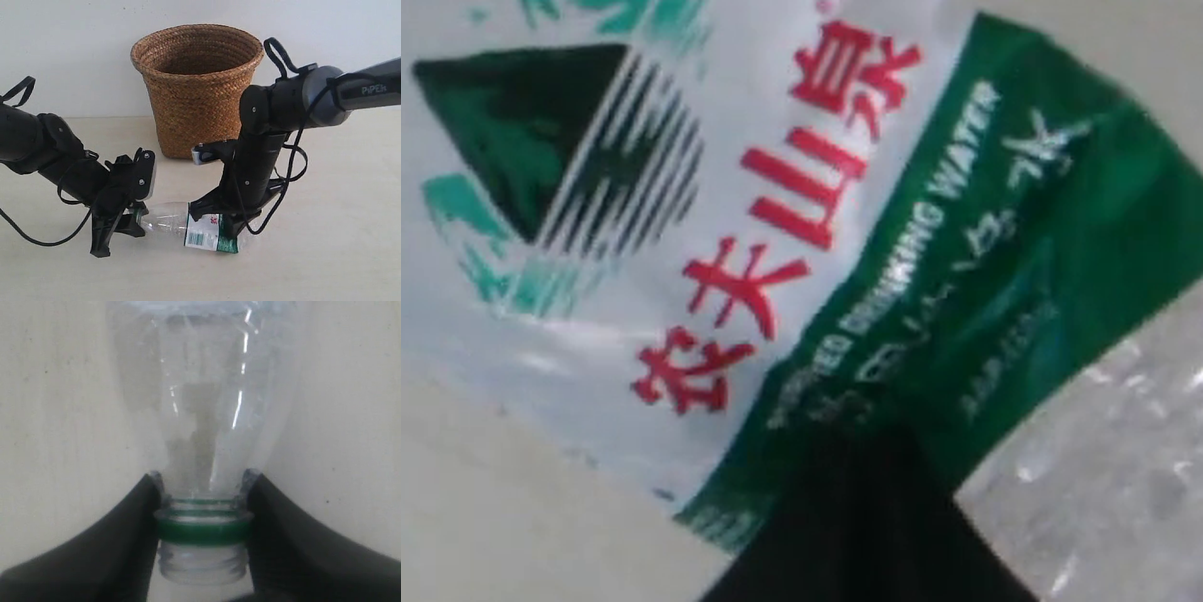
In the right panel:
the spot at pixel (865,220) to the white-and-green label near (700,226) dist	0.016 m
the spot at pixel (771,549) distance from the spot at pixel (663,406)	0.020 m
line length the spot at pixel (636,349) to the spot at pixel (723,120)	0.025 m
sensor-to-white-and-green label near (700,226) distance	0.094 m
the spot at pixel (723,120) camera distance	0.092 m
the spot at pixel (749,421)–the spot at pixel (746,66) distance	0.037 m
